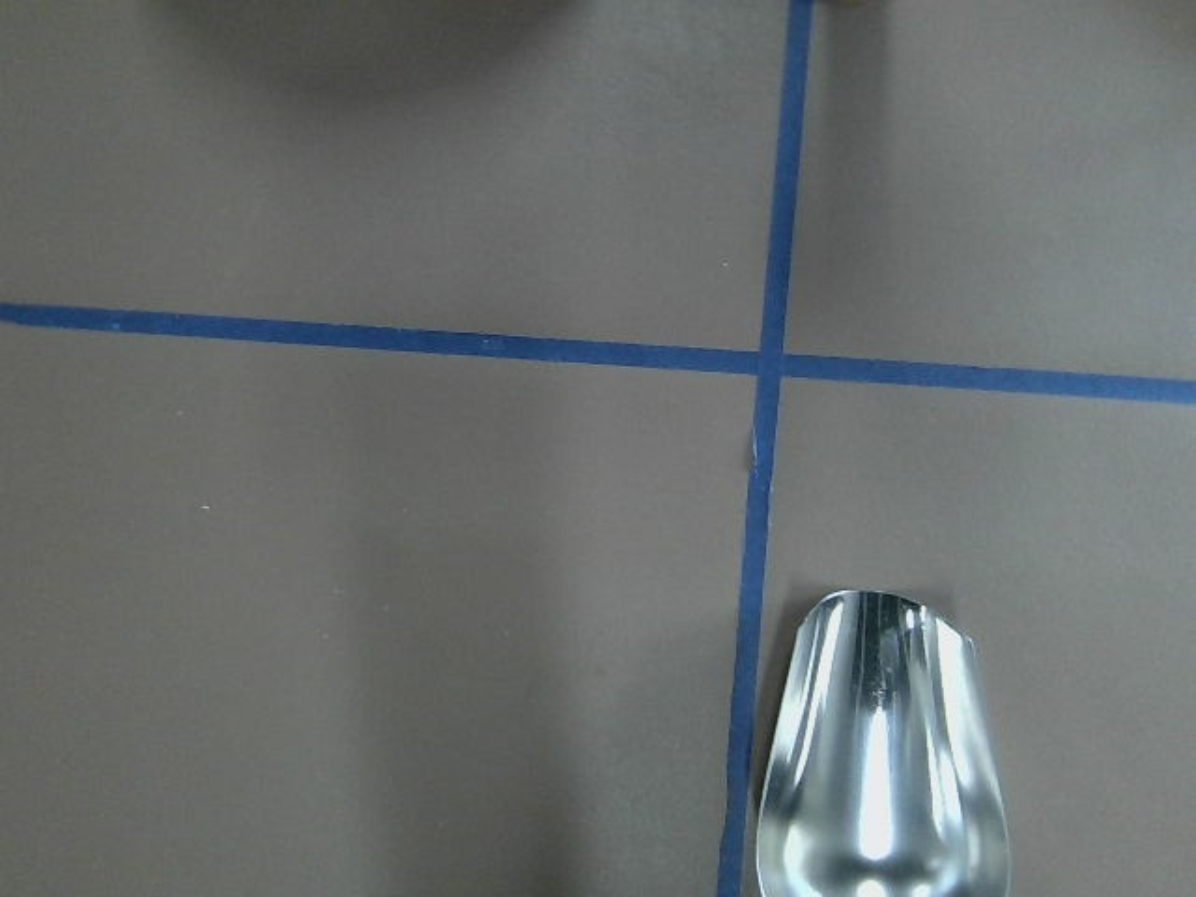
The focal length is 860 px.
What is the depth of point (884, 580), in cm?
36.0
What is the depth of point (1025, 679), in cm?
35.7
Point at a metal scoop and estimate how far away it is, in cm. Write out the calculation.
Position in the image: (882, 804)
Opposite edges: (774, 743), (989, 743)
Size in the image = 989 - 774 = 215 px
Real size ≈ 8.6 cm
Distance from the camera = focal length × real size / size in the image = 860 × 8.6 / 215 = 34.4 cm
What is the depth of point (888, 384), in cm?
35.9
